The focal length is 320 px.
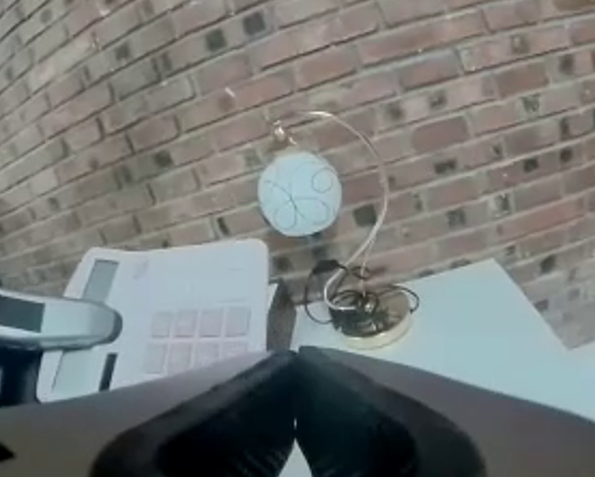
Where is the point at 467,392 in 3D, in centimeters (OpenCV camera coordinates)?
(4.3, 4.0, 7.5)

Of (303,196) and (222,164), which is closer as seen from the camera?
(303,196)

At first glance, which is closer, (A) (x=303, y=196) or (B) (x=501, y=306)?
(A) (x=303, y=196)

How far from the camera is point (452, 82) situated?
1.663 ft

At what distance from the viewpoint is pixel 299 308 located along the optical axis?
725 millimetres

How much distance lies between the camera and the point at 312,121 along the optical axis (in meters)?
0.570

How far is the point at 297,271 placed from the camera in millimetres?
711

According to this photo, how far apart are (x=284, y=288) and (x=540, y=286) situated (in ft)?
1.937

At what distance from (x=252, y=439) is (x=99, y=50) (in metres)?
0.758

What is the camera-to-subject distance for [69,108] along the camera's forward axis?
0.611 metres

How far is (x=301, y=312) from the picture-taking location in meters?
0.709

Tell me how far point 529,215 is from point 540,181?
0.075 m

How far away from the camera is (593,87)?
1.517 feet

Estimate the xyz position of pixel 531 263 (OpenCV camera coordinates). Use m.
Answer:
(0.519, 0.069, 0.638)

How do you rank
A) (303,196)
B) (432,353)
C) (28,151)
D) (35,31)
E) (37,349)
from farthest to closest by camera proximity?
(28,151)
(35,31)
(432,353)
(303,196)
(37,349)

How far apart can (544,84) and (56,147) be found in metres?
1.072

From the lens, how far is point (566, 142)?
52.0 centimetres

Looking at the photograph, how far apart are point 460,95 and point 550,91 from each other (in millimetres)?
191

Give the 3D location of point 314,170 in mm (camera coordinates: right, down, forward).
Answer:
(25, -98, 465)

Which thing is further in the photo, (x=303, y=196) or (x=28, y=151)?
(x=28, y=151)

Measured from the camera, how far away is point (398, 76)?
1.689 feet

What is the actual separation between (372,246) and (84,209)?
2.250 feet

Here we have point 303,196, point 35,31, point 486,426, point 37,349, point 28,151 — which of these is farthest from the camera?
point 28,151
